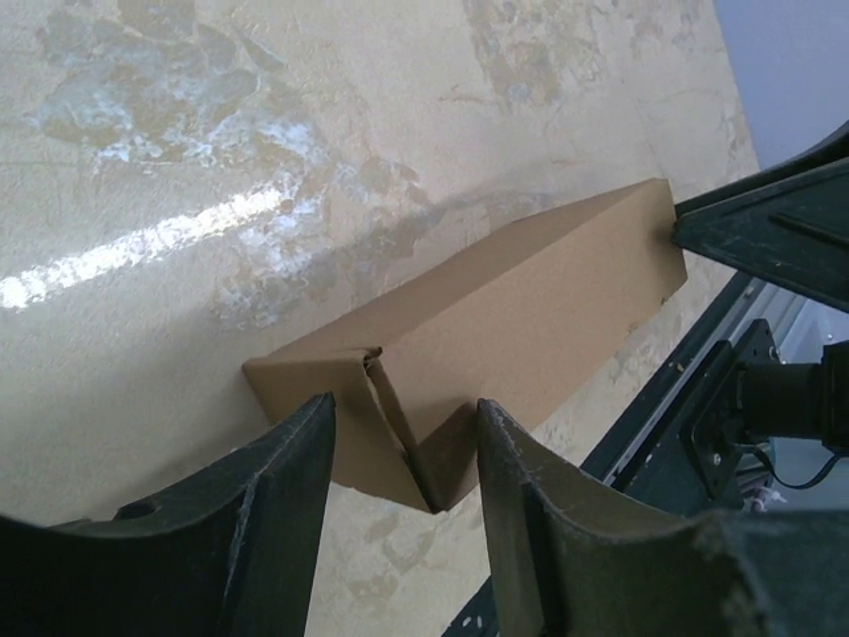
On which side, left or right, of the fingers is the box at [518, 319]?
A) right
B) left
A

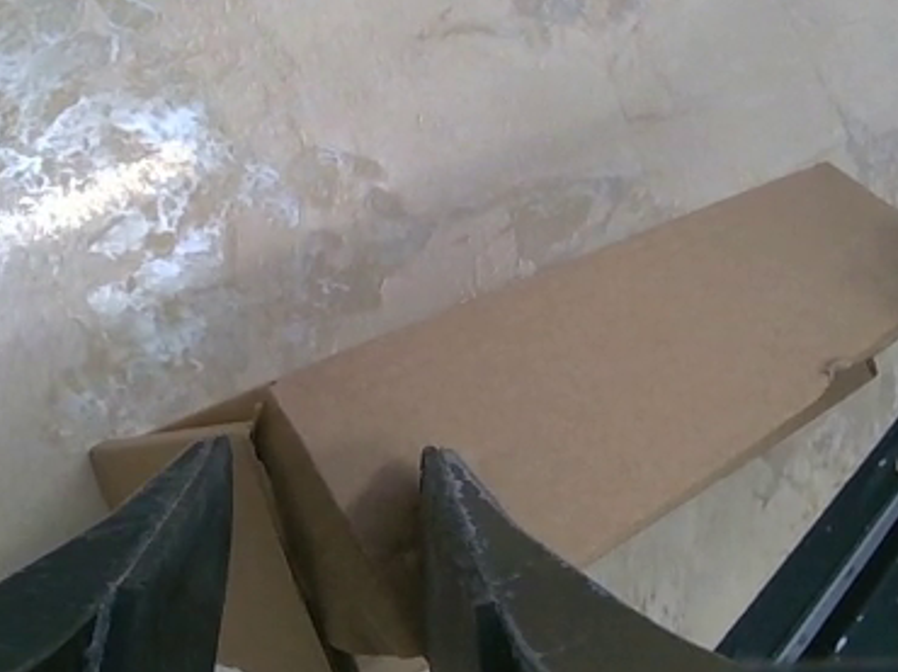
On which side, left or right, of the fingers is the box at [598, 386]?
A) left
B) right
B

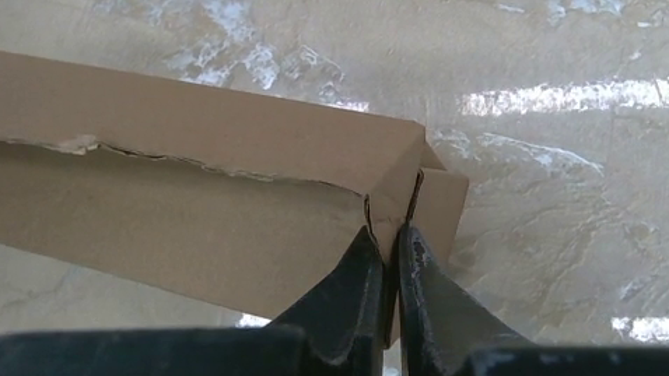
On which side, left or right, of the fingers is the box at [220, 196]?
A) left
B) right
A

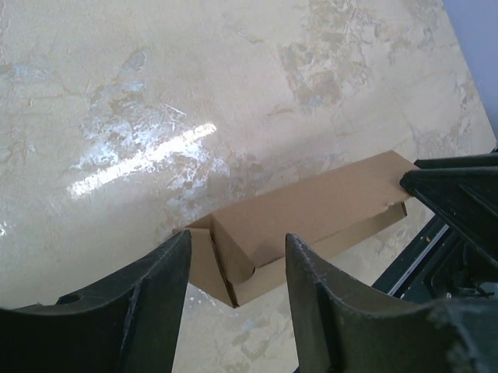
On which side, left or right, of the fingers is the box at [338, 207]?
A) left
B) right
B

